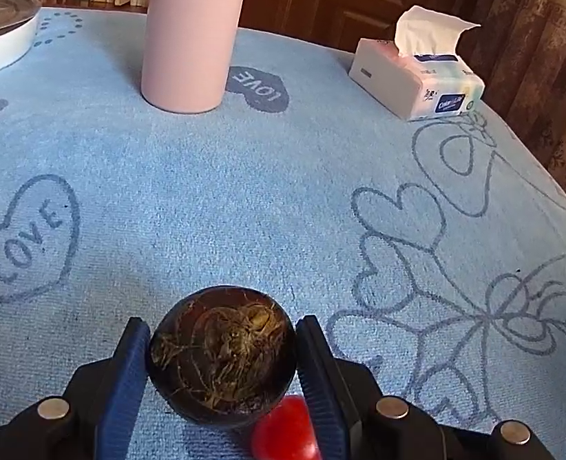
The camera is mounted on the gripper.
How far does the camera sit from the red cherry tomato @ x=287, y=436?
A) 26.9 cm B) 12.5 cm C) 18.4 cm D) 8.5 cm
B
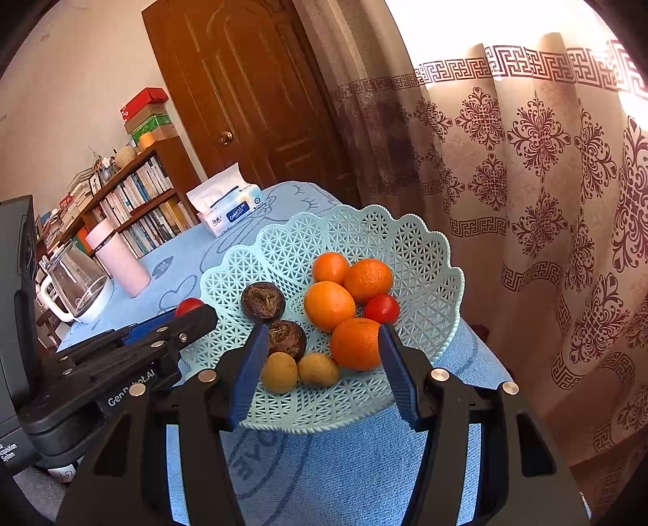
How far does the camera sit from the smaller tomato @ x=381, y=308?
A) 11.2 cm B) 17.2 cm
B
